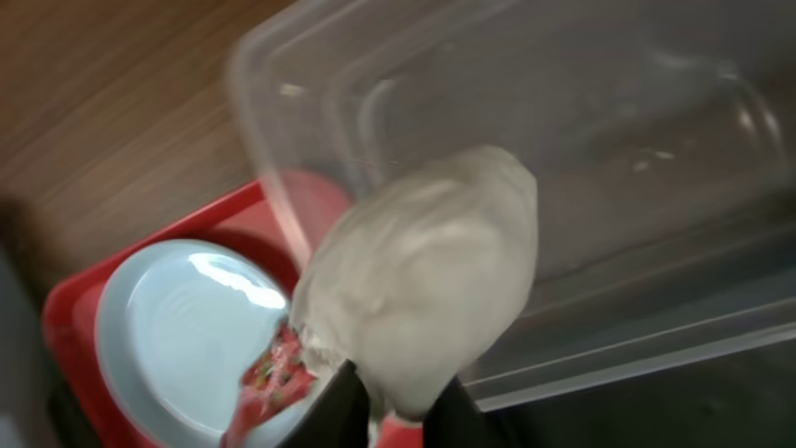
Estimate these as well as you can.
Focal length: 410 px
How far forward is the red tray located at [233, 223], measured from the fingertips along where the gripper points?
Looks like 0.20 meters.

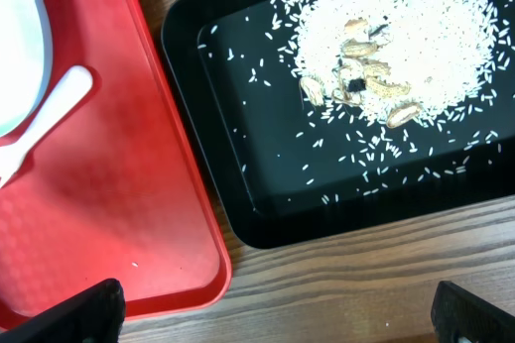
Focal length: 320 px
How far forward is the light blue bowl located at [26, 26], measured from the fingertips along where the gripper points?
Looks like 0.21 meters.

